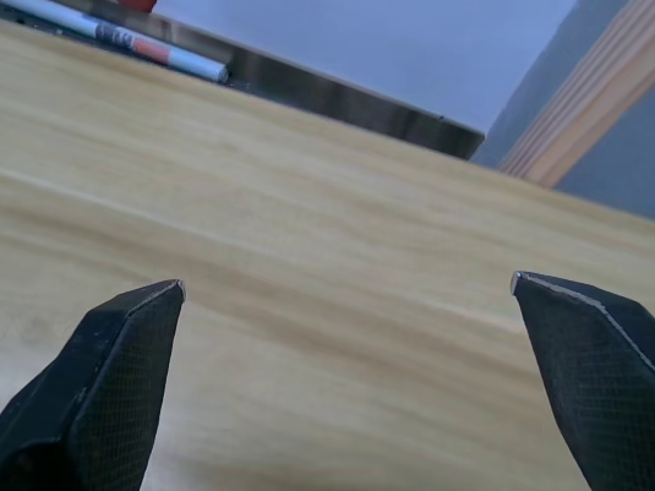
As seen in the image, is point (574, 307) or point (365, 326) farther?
point (365, 326)

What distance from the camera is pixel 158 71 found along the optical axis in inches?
11.78

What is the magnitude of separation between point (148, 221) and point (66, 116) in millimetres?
88

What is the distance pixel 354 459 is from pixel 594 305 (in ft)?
0.449

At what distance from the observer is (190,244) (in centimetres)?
23.4

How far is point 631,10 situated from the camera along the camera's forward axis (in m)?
0.323

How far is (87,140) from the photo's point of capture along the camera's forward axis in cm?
25.6

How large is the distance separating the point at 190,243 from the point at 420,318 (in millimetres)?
119

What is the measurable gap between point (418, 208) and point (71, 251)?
0.607 feet

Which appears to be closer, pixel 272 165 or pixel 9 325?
pixel 9 325

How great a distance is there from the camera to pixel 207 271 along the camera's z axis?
0.227m

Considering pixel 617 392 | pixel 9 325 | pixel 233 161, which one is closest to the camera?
pixel 617 392

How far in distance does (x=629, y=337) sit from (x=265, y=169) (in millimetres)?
224

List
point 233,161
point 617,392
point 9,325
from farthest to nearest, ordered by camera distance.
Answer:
1. point 233,161
2. point 9,325
3. point 617,392

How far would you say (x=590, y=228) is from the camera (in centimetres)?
30.1

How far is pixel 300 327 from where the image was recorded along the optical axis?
21.9 cm

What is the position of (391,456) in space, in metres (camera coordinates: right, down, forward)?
(0.025, 0.084, 0.192)

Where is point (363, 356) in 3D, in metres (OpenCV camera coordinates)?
(0.016, 0.050, 0.217)

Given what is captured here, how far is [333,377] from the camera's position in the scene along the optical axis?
0.682ft

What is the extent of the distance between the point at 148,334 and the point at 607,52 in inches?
15.17

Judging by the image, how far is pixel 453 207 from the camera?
288 mm

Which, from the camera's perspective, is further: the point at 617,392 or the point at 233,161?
the point at 233,161

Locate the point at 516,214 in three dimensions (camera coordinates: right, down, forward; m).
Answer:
(0.115, -0.019, 0.296)
